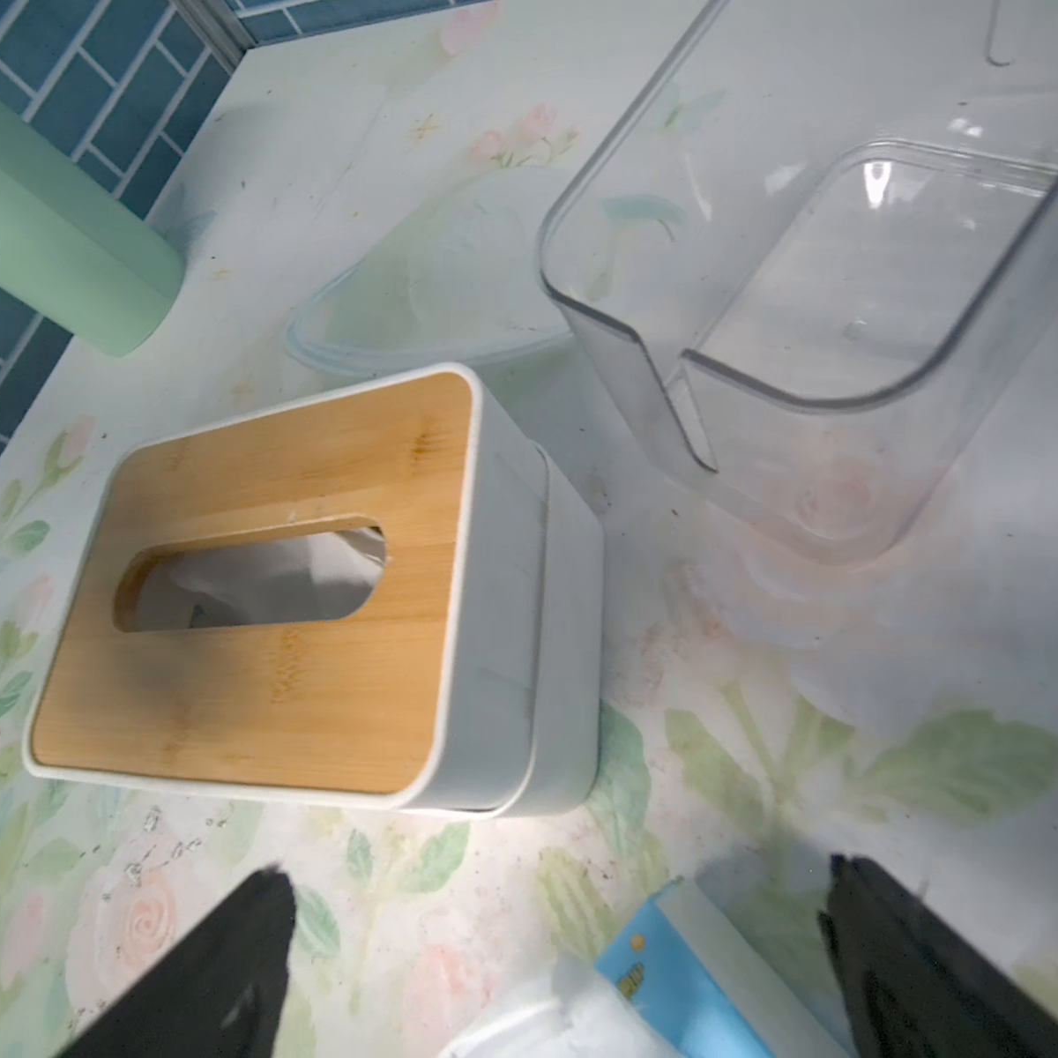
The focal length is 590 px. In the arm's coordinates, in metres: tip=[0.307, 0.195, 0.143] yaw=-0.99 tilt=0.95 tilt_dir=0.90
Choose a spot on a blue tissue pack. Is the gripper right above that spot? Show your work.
Blue tissue pack: pixel (683, 994)
Where the gripper would land: (698, 860)
Offset right in the image ≈ 0.006 m (measured parallel to the ground, though from here the point appears left of the landing spot)
Offset up in the image ≈ -0.024 m
Image right, in the arm's axes = (cos(yaw), sin(yaw)) = (cos(-0.99), sin(-0.99)) = (0.549, -0.836)
Image up, in the arm's axes = (-sin(yaw), cos(yaw)) = (0.836, 0.549)
Move = offset right × image right + offset up × image up = 0.006 × (0.549, -0.836) + (-0.024) × (0.836, 0.549) = (-0.017, -0.018) m
Goal = tip + move = (0.307, 0.195) + (-0.017, -0.018) = (0.290, 0.177) m
Length of the move = √((-0.017)² + (-0.018)²) = 0.025 m
Lined up (within 0.02 m)? 0.025 ≥ 0.02, so no
